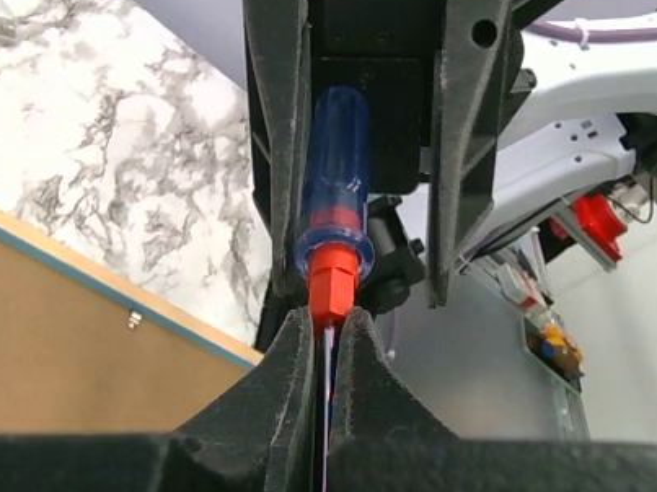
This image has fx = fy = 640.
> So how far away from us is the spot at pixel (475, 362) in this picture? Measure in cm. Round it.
81cm.
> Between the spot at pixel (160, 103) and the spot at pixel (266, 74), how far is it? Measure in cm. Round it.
50cm.
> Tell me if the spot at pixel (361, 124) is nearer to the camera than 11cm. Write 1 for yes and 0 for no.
0
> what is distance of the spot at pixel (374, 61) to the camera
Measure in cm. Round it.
21cm.
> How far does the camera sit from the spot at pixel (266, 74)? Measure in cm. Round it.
19cm.
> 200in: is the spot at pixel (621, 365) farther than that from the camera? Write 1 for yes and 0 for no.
0
